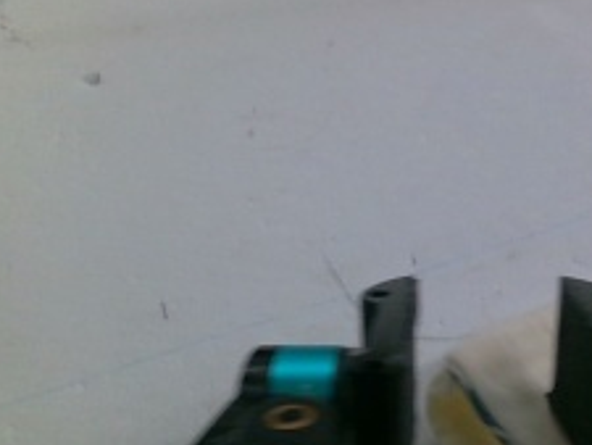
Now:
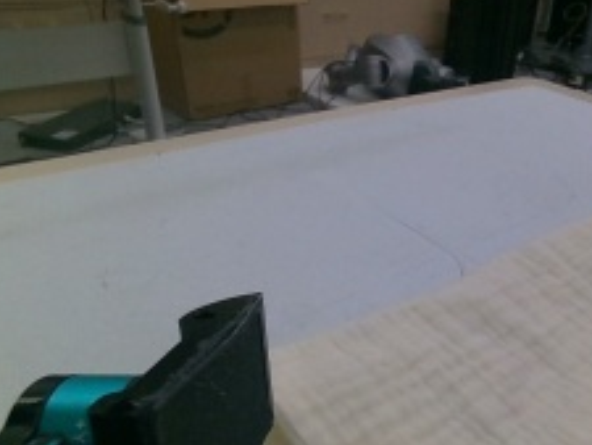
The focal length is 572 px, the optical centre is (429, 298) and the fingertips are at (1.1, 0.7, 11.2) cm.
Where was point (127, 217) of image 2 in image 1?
[284, 31]
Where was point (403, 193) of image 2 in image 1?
out of view
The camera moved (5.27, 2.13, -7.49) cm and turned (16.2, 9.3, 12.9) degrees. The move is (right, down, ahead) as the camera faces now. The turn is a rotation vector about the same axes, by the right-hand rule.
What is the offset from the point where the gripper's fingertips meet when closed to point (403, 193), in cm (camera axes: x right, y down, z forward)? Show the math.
In image 1: out of view, so can't triangulate
Estimated depth ≈ 35.8 cm
Right of the camera = (x − centre x) × depth / focal length = (403 − 429) × 35.8 / 572 = -1.6 cm
Down from the camera = (y − centre y) × depth / focal length = (193 − 298) × 35.8 / 572 = -6.6 cm
From the fingertips = (right, down, depth) − fingertips = (-1.6, -6.6, 35.8) − (1.1, 0.7, 11.2) = (-2.7, -7.3, 24.6) cm
Is that point where the fingertips would close? no
